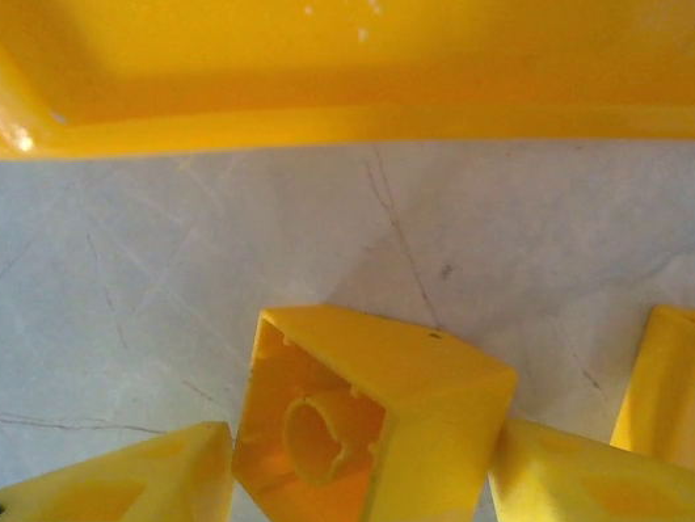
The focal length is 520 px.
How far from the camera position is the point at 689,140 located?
8.3cm

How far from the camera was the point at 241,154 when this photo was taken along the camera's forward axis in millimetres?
86

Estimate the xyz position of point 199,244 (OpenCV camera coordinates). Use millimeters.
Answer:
(-26, -3, 90)

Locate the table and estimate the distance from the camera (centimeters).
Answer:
(135, 278), 9.2 centimeters

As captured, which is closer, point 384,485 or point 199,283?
point 384,485

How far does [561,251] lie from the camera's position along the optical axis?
0.290 ft

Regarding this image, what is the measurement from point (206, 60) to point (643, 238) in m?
0.08

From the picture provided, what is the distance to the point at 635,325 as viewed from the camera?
9.1cm

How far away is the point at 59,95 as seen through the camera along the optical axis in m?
0.08

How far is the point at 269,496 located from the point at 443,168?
0.06 meters

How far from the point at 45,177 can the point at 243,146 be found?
1.38 inches

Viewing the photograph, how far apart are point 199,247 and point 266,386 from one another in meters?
0.03

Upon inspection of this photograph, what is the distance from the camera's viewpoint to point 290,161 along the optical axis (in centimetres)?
8.6

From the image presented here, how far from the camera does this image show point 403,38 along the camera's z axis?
0.08 meters

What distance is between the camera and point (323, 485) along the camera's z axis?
0.08 metres

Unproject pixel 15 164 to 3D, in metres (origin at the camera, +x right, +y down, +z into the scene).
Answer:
(-0.057, -0.017, 0.088)

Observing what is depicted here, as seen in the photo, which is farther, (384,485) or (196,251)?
(196,251)

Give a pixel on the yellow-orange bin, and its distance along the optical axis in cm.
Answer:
(332,68), 8.2 cm
